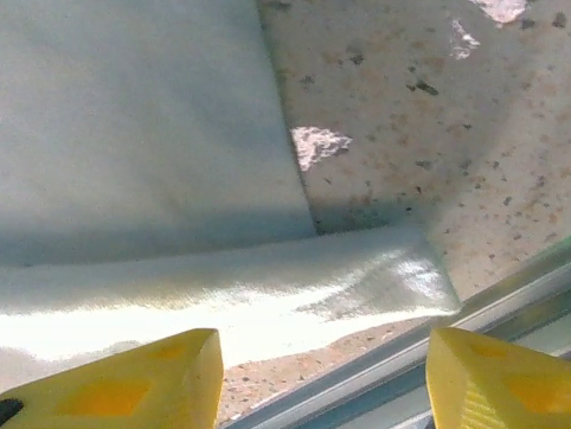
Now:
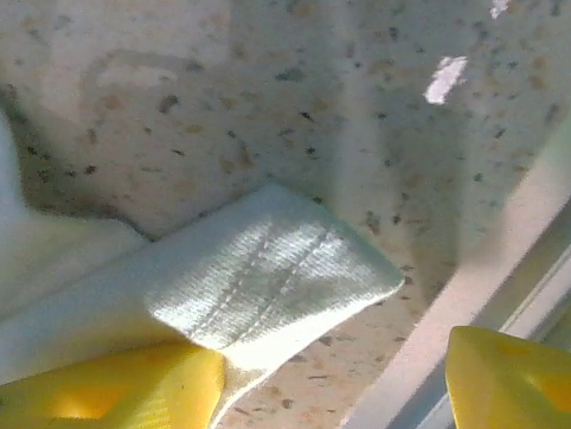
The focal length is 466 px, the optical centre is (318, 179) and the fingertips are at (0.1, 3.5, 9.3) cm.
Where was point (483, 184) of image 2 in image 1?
[492, 261]
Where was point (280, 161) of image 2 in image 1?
[386, 208]
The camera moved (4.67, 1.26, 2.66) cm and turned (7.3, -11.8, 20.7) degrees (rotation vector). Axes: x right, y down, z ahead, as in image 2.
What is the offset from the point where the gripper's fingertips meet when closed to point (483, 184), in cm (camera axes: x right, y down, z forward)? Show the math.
In image 1: (492, 261)
Lens distortion: small
With the camera's turn undone = (492, 261) rotated by (-7.3, 11.8, -20.7) degrees = (649, 240)
Parallax in x = 649 - 483 = 166 px
Pixels from centre = 649 - 318 = 331 px
Depth = (focal length * move right - pixels from centre * move ahead) / parallax = (466 * 4.67 - 331 * 2.66) / 166 = (2176.22 - 880.46) / 166 = 1295.76 / 166 = 7.8 cm
Right of the camera = (x - centre x) * depth / focal length = (483 - 318) * 7.8 / 466 = 2.8 cm
Down from the camera = (y - centre y) * depth / focal length = (184 - 179) * 7.8 / 466 = 0.1 cm
From the fingertips = (right, down, depth) - fingertips = (2.8, 0.1, 7.8) - (0.1, 3.5, 9.3) = (2.7, -3.4, -1.5) cm
Would closing now pinch that exact spot? no
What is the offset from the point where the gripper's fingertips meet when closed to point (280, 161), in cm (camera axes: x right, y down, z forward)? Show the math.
In image 1: (386, 208)
Lens distortion: small
With the camera's turn undone = (386, 208) rotated by (-7.3, 11.8, -20.7) degrees = (506, 225)
Parallax in x = 506 - 280 = 226 px
Pixels from centre = 506 - 318 = 188 px
Depth = (focal length * move right - pixels from centre * move ahead) / parallax = (466 * 4.67 - 188 * 2.66) / 226 = (2176.22 - 500.08) / 226 = 1676.14 / 226 = 7.4 cm
Right of the camera = (x - centre x) * depth / focal length = (280 - 318) * 7.4 / 466 = -0.6 cm
Down from the camera = (y - centre y) * depth / focal length = (161 - 179) * 7.4 / 466 = -0.3 cm
From the fingertips = (right, down, depth) - fingertips = (-0.6, -0.3, 7.4) - (0.1, 3.5, 9.3) = (-0.7, -3.8, -1.9) cm
Would closing now pinch that exact spot? no
